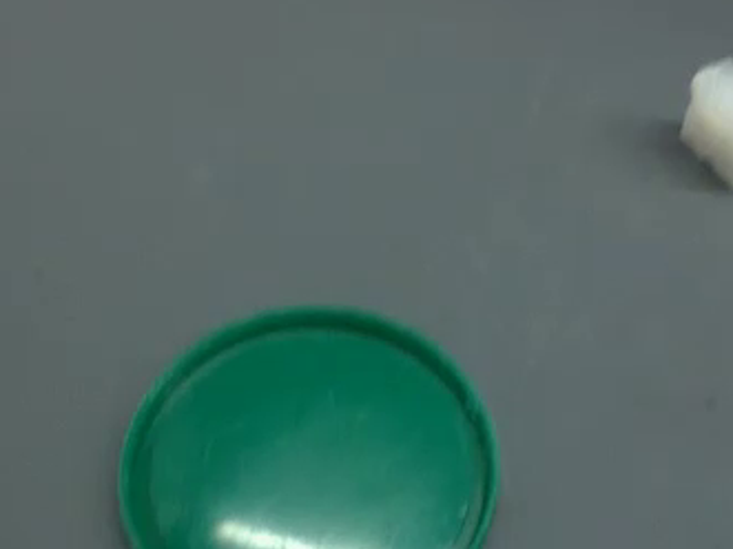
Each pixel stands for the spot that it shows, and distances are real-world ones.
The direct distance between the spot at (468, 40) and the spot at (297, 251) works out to ninety-four millimetres.
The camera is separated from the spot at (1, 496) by three hundred sixteen millimetres.
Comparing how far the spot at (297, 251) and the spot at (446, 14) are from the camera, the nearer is the spot at (297, 251).
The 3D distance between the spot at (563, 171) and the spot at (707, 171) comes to forty millimetres.
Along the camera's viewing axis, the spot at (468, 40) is four hundred seven millimetres out.
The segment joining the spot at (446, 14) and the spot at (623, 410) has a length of one hundred forty-eight millimetres.
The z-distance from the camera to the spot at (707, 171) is three hundred seventy-four millimetres.
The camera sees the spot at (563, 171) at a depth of three hundred seventy-four millimetres.
